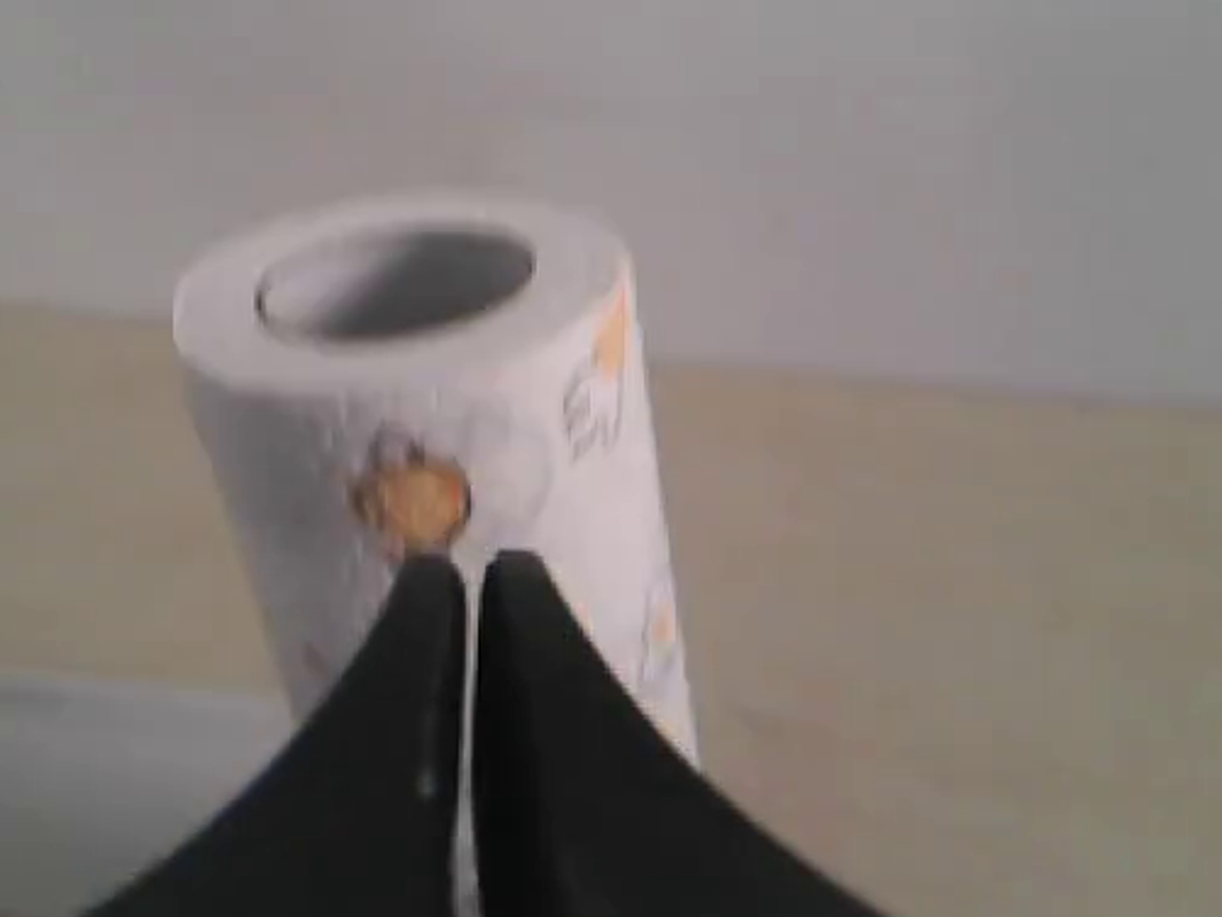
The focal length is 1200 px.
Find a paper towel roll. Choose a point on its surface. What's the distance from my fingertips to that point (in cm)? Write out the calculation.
Where the fingertips would meet: at (476, 636), depth ~ 12.0 cm
Paper towel roll: at (418, 367), depth ~ 18.0 cm
Ahead = object depth - fingertip depth = 18.0 - 12.0 = 6.0 cm
Right of the fingertips ~ -0.9 cm
Down from the fingertips ~ -2.4 cm
Total distance = sqrt(ahead**2 + right**2 + down**2) = sqrt(6.0**2 + (-0.9)**2 + (-2.4)**2) = 6.5 cm
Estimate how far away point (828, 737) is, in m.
0.41
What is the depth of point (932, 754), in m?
0.40
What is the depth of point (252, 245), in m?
0.24
